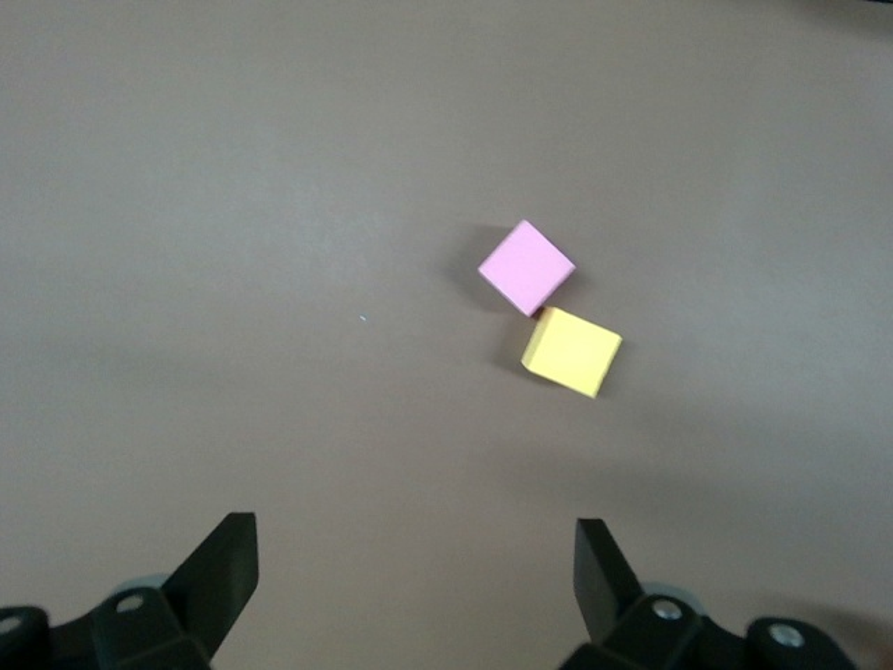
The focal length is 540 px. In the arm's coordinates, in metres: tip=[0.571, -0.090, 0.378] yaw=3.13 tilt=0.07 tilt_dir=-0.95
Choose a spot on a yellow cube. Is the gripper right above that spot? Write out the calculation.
Yellow cube: pixel (572, 351)
Going straight down, the gripper lands at: (456, 390)
Offset right in the picture ≈ 0.105 m
Offset up in the picture ≈ 0.040 m
Picture right, in the arm's axes = (cos(yaw), sin(yaw)) = (cos(3.13), sin(3.13)) = (-1.000, 0.012)
Picture up, in the arm's axes = (-sin(yaw), cos(yaw)) = (-0.012, -1.000)
Move = offset right × picture right + offset up × picture up = 0.105 × (-1.000, 0.012) + 0.040 × (-0.012, -1.000) = (-0.105, -0.039) m
New position = tip + move = (0.571, -0.090) + (-0.105, -0.039) = (0.466, -0.129) m
Length of the move = √((-0.105)² + (-0.039)²) = 0.112 m
Lined up (within 0.02 m)? 0.112 ≥ 0.02, so no
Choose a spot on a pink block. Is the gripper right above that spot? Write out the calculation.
Pink block: pixel (526, 265)
Going straight down, the gripper lands at: (456, 390)
Offset right in the picture ≈ 0.065 m
Offset up in the picture ≈ 0.115 m
Picture right, in the arm's axes = (cos(yaw), sin(yaw)) = (cos(3.13), sin(3.13)) = (-1.000, 0.012)
Picture up, in the arm's axes = (-sin(yaw), cos(yaw)) = (-0.012, -1.000)
Move = offset right × picture right + offset up × picture up = 0.065 × (-1.000, 0.012) + 0.115 × (-0.012, -1.000) = (-0.066, -0.114) m
New position = tip + move = (0.571, -0.090) + (-0.066, -0.114) = (0.505, -0.204) m
Length of the move = √((-0.066)² + (-0.114)²) = 0.132 m
Lined up (within 0.02 m)? 0.132 ≥ 0.02, so no
